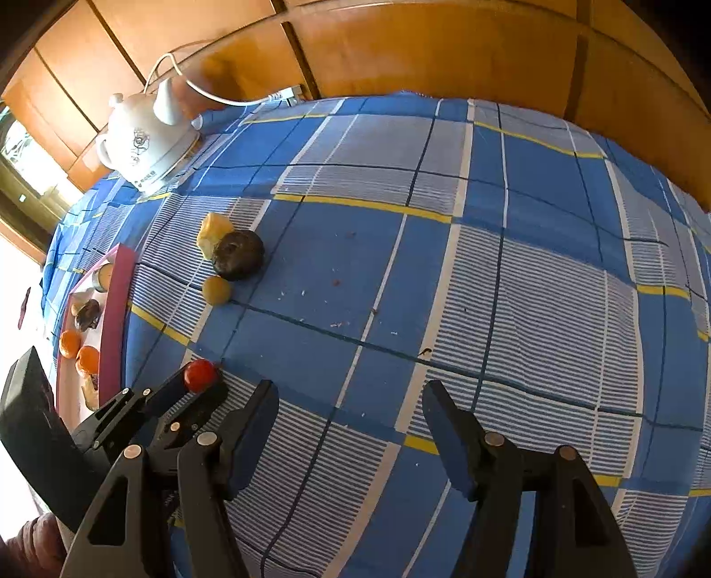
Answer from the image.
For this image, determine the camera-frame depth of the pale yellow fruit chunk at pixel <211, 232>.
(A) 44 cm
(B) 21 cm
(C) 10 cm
B
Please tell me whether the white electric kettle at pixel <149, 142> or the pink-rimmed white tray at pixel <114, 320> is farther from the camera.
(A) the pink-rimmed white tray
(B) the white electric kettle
B
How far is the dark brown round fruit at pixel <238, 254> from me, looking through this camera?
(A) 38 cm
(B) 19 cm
B
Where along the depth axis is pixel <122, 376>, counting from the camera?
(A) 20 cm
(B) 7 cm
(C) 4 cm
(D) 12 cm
A
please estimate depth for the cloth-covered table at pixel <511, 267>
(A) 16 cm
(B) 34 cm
A
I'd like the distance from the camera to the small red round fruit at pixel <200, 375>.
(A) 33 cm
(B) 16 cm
B
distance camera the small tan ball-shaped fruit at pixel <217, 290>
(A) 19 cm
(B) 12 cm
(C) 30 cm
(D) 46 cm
A
